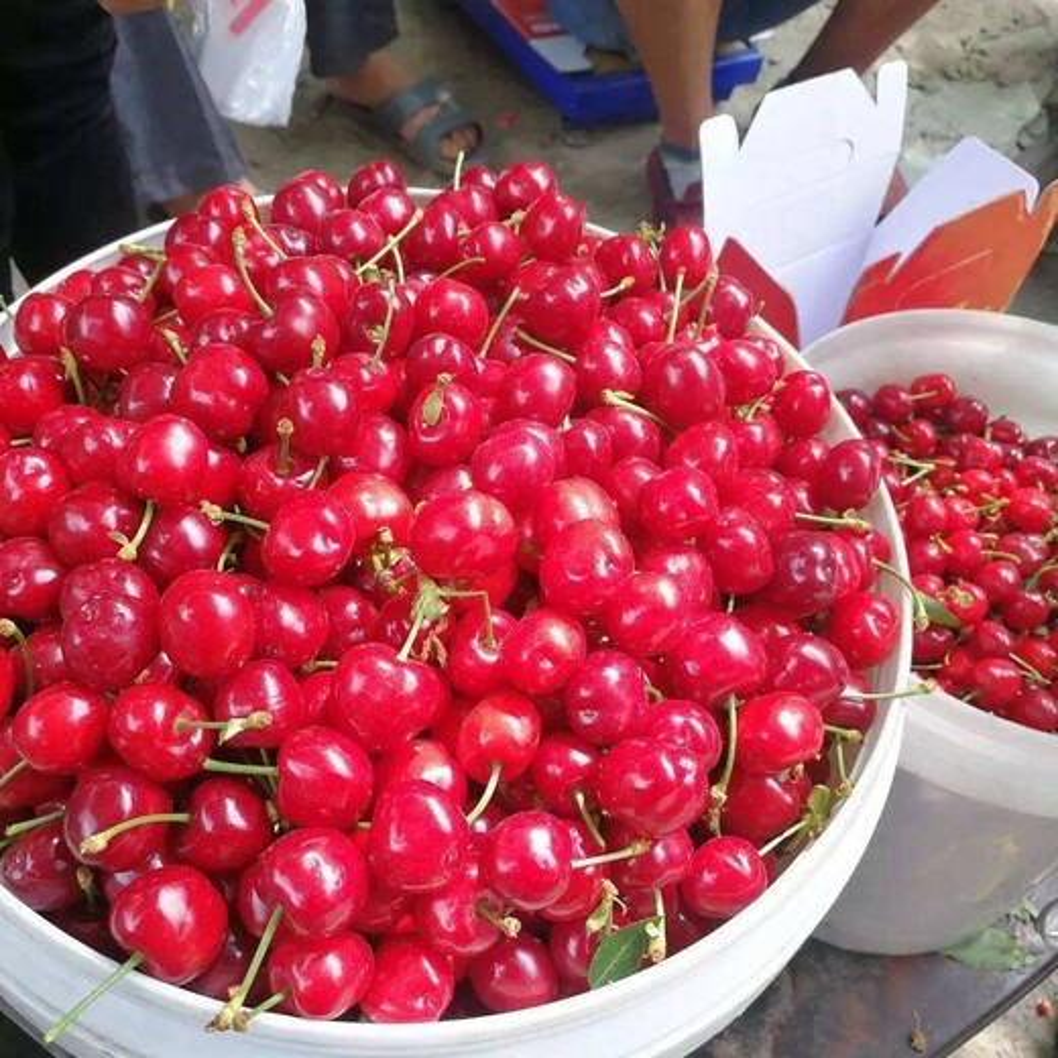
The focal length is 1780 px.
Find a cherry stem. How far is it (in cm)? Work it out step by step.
Location: (249, 977)
Edge pixels: (218, 1030), (281, 904)
Size in the image = sqrt((281 - 218)**2 + (1030 - 904)**2) = 141 px
Physical size ~ 3.3 cm
Depth = focal length * physical size / size in the image = 1780 * 3.3 / 141 = 41.7 cm
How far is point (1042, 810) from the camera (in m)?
0.536
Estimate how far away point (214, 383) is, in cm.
47.1
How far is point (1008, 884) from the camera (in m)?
0.568
